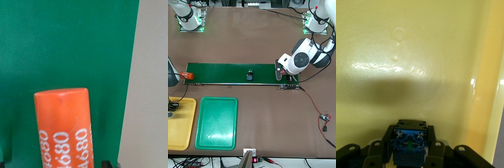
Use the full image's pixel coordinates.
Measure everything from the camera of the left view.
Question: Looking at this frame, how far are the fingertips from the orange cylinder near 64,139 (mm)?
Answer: About 59mm

